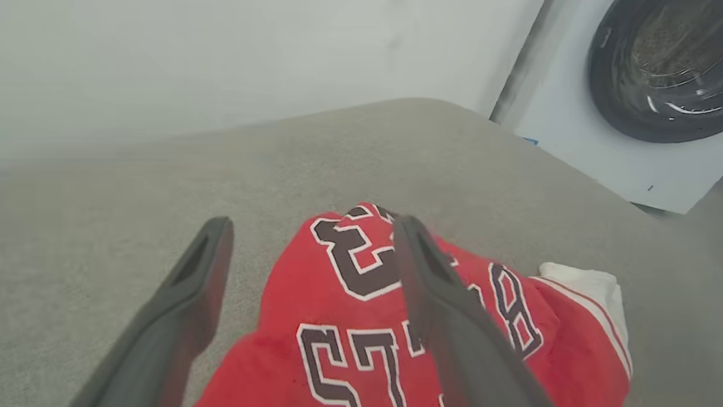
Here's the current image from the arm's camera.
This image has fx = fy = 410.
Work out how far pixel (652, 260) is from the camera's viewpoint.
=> 44.1 centimeters
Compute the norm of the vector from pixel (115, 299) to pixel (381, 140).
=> 35.3 centimeters
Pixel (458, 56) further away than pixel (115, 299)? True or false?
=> true
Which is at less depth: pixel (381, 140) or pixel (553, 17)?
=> pixel (381, 140)
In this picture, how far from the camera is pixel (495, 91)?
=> 117.8 centimeters
